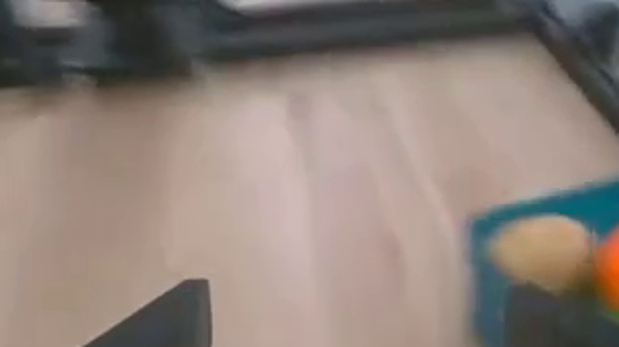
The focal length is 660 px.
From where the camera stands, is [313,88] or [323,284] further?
[313,88]

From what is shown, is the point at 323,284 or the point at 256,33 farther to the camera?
the point at 256,33

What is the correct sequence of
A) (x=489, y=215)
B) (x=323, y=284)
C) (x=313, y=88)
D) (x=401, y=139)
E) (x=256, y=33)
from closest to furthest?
(x=489, y=215) < (x=323, y=284) < (x=401, y=139) < (x=313, y=88) < (x=256, y=33)

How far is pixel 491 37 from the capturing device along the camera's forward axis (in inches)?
24.54

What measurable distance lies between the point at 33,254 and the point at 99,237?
0.140 ft

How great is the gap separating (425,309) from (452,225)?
73mm

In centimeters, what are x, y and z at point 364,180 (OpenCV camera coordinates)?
(3.9, 0.6, 47.2)

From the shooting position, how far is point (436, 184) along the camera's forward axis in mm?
464

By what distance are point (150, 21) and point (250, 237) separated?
243 millimetres

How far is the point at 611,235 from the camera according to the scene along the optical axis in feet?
1.194

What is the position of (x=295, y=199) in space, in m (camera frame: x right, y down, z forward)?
(-0.010, 0.018, 0.459)

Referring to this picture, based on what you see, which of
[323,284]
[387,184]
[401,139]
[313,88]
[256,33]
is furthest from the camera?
[256,33]

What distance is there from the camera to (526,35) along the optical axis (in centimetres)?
62.3

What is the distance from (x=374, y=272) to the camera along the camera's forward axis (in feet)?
1.322

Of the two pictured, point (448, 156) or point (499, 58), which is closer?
point (448, 156)

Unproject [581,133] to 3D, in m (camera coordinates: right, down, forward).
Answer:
(0.202, -0.029, 0.501)

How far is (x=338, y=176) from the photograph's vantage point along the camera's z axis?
0.477 metres

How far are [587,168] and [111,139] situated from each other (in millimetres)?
356

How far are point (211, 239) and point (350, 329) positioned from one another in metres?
0.116

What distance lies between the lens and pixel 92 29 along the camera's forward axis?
0.613 m

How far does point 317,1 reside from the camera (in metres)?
0.659

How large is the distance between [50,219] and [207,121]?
0.485 feet

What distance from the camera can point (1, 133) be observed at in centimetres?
54.1
